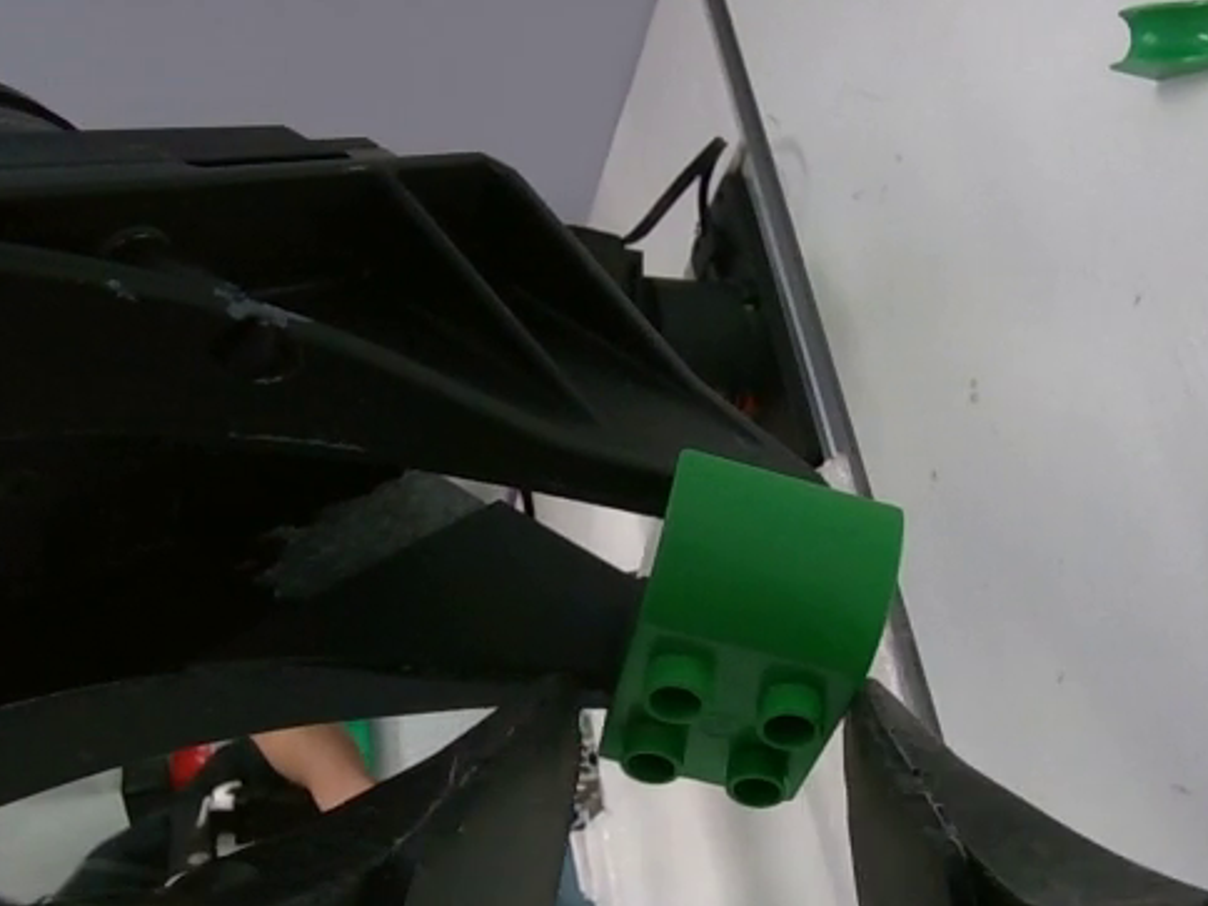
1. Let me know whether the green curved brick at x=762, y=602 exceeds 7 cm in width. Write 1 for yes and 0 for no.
0
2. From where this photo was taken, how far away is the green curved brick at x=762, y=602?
~12.6 cm
